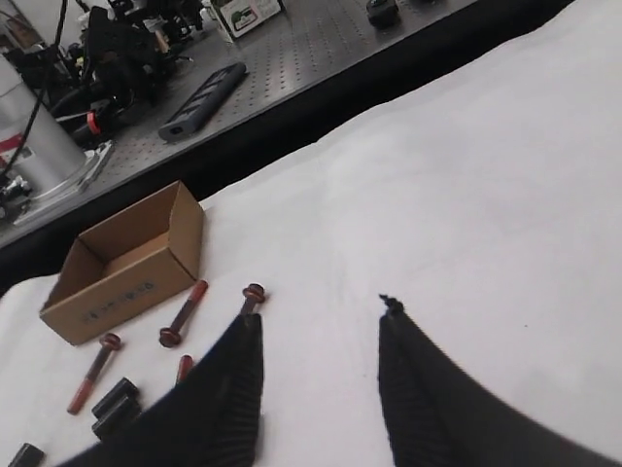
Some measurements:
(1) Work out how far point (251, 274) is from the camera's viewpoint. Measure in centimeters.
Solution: 47.7 cm
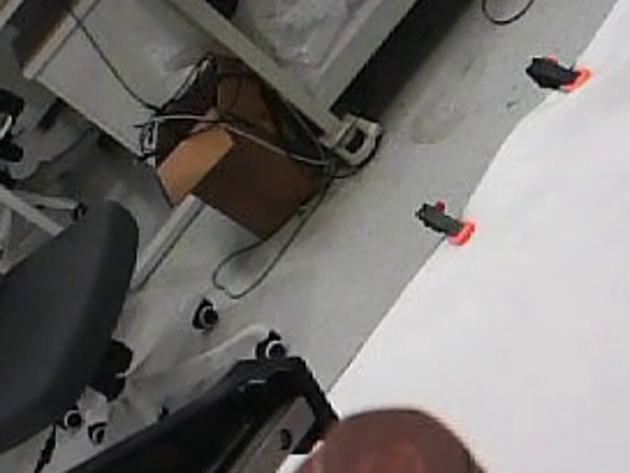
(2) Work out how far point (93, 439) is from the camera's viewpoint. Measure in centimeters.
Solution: 277.5 cm
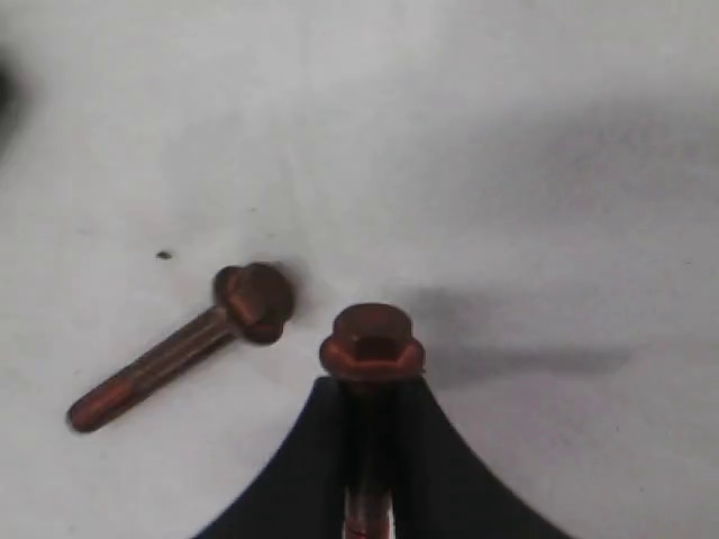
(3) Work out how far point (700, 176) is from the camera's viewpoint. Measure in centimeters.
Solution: 12.2 cm
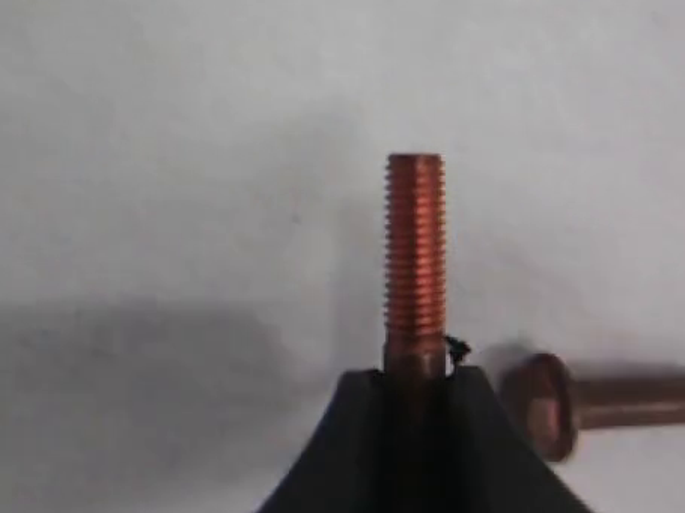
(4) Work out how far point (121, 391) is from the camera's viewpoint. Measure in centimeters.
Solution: 15.6 cm
